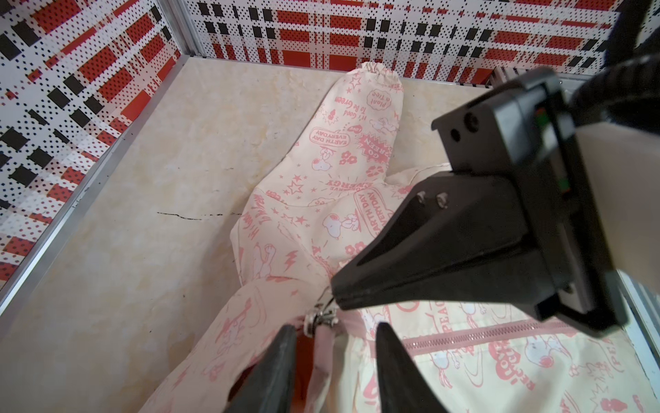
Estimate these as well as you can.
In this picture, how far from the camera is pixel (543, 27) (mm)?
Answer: Its depth is about 481 mm.
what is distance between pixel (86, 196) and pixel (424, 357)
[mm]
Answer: 511 mm
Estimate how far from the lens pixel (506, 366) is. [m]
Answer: Roughly 0.257 m.
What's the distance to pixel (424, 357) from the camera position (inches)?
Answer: The depth is 10.2 in.
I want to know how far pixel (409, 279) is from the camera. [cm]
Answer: Maybe 9.3 cm.
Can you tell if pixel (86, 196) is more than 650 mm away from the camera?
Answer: Nope
